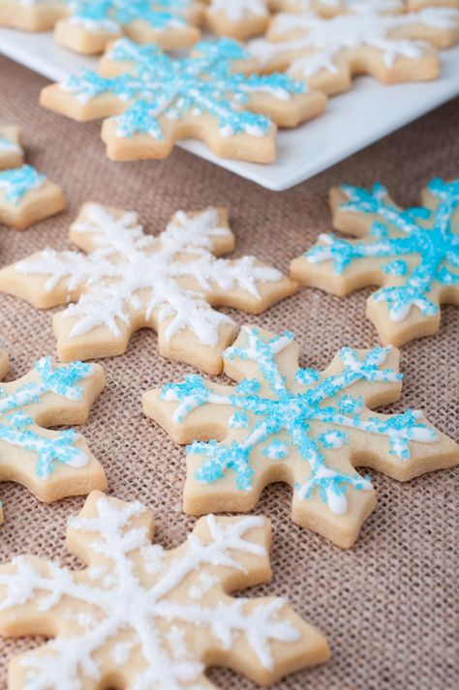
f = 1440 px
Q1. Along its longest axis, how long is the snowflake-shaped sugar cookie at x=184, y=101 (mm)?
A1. about 88 millimetres

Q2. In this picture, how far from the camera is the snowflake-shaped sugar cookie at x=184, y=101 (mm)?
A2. about 447 millimetres

